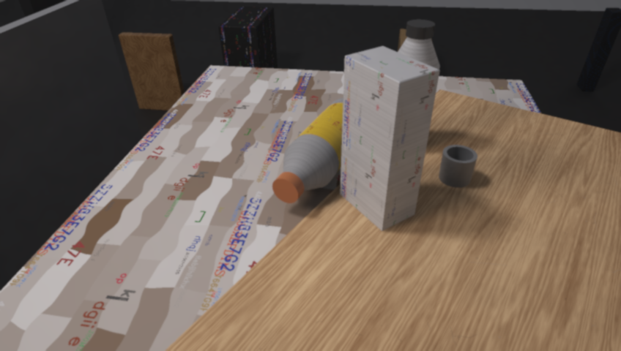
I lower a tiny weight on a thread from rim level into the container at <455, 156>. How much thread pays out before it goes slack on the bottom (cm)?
3.2 centimeters.
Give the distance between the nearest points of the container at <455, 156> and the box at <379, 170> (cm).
6.5 centimeters.
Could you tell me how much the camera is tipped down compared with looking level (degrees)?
36 degrees.
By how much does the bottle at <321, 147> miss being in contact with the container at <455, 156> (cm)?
9.6 centimeters.
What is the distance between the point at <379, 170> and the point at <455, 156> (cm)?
14.5 centimeters.
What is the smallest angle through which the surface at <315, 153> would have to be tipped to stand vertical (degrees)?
51 degrees.
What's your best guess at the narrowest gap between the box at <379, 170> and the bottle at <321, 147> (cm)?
0.8 centimeters.
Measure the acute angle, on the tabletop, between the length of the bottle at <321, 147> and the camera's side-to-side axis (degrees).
63 degrees.
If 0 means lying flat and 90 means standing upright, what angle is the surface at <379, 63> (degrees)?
0 degrees.
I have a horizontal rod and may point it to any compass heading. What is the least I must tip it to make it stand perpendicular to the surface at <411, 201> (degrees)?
0 degrees.
